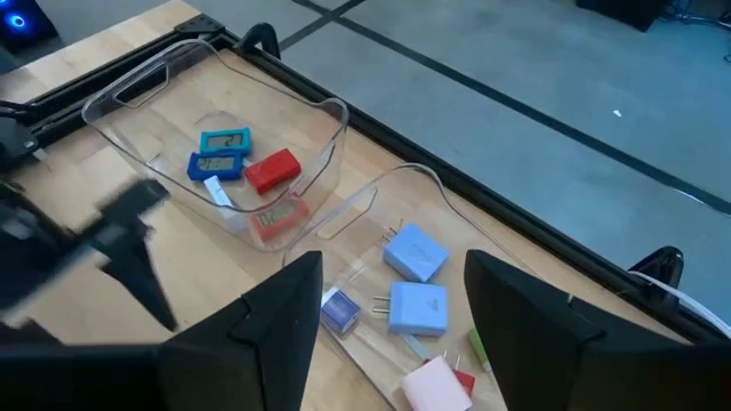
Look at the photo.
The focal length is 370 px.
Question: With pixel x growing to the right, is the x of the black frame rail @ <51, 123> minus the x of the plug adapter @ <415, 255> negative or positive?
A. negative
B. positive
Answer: A.

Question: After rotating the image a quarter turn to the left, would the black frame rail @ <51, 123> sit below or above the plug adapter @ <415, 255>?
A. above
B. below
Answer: B.

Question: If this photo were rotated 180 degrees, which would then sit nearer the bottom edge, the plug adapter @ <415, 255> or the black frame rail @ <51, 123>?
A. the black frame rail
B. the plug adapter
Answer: A.

